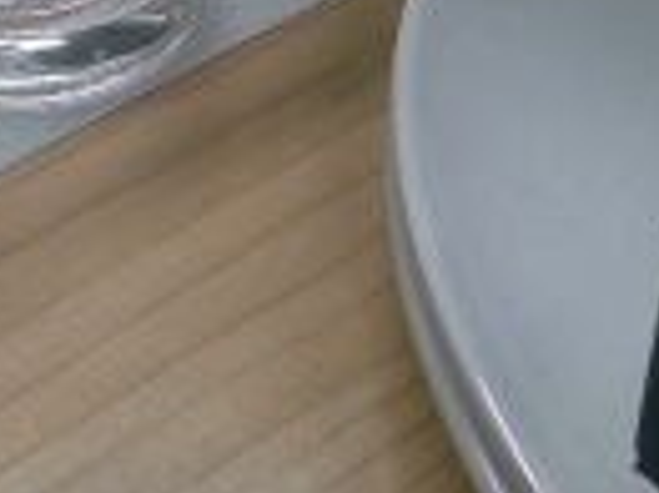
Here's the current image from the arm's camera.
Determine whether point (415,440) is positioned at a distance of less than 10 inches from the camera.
Yes

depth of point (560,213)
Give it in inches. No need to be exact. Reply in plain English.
It's roughly 7 inches from the lens.

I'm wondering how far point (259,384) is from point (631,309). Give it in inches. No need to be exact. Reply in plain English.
It's about 2 inches.

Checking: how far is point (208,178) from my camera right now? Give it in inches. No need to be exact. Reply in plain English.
About 7 inches.

